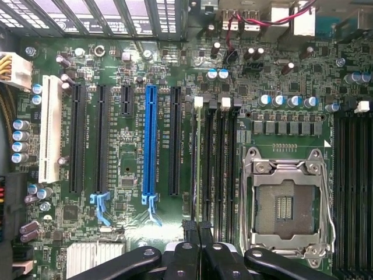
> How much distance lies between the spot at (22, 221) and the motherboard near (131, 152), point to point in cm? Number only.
10.3
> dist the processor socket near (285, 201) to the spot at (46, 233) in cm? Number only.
20.5
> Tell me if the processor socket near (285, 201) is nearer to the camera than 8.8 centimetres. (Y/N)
N
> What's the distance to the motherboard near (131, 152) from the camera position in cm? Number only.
19.6
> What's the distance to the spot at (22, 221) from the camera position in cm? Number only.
18.4
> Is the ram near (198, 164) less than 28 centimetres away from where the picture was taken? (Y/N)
Y
